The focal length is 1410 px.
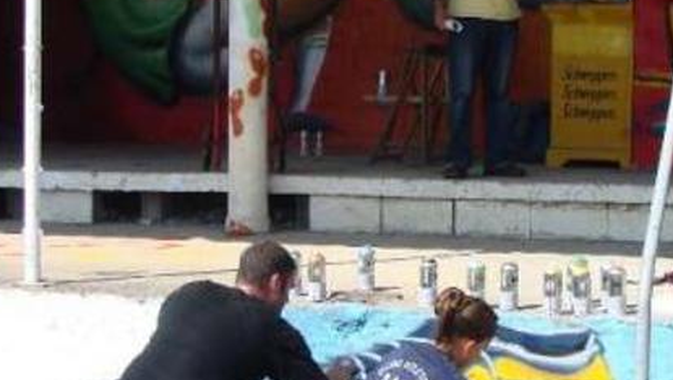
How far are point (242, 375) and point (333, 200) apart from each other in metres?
3.42

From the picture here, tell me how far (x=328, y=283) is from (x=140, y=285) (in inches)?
35.2

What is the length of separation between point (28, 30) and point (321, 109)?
19.1ft

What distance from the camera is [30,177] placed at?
6670 mm

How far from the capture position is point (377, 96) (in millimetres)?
11899

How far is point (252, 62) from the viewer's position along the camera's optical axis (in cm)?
840

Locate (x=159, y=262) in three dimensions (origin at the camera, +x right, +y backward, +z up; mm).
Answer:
(-934, -7517, -382)

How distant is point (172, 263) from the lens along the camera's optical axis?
744 cm

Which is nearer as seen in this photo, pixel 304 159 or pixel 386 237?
pixel 386 237

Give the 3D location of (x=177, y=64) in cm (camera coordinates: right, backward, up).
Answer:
(-144, -1289, 114)

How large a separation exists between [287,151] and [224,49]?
3.86 feet

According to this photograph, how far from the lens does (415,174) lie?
898 cm

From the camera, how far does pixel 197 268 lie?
7240mm

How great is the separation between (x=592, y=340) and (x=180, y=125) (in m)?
7.70

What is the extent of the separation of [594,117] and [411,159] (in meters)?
1.40

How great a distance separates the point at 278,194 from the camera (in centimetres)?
881

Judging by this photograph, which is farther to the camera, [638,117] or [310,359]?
[638,117]

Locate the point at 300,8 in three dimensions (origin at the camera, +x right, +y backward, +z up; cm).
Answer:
(-31, -1234, 158)

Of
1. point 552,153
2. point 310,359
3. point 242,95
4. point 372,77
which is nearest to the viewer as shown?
point 310,359

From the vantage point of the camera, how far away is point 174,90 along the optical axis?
13.0 m

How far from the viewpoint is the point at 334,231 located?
8.62m

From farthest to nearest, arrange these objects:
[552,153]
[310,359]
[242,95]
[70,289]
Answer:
[552,153]
[242,95]
[70,289]
[310,359]

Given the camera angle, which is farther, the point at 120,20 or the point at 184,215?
the point at 120,20
